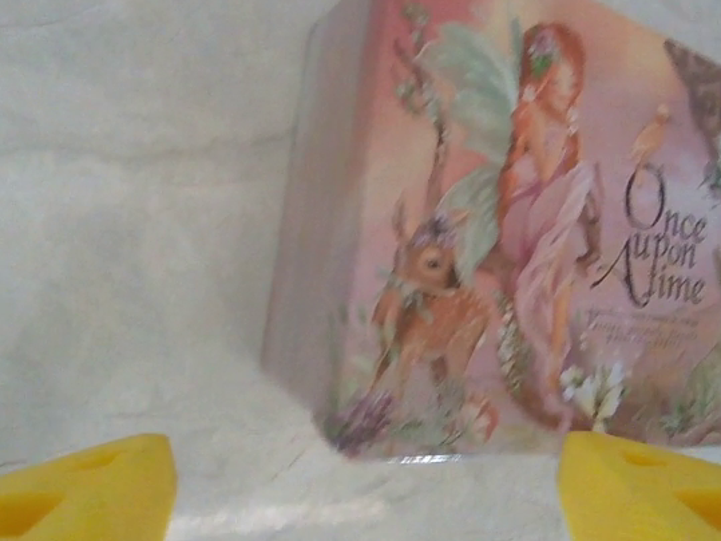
1. To keep clear of the rabbit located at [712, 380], which way should the gripper head, right or left, from the camera's view?
Left.
2. If this photo were rotated 360 degrees, which side would the rabbit be on, left or right?
Right.
3. Would the pink floral tin located at [531, 239] be right of centre in a horizontally flipped copy of this image?
No.
